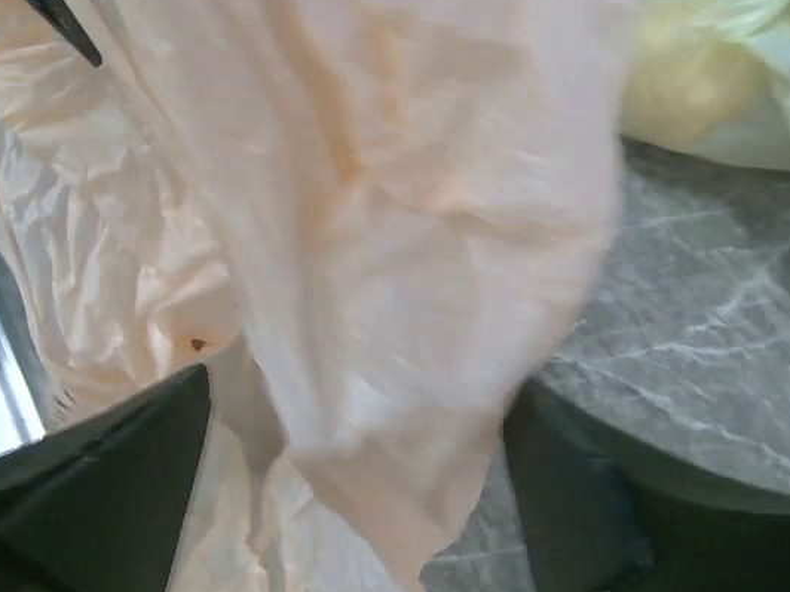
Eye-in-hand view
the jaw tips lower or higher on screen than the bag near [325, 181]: Lower.
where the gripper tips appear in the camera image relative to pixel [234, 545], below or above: Above.
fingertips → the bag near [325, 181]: 58 mm.
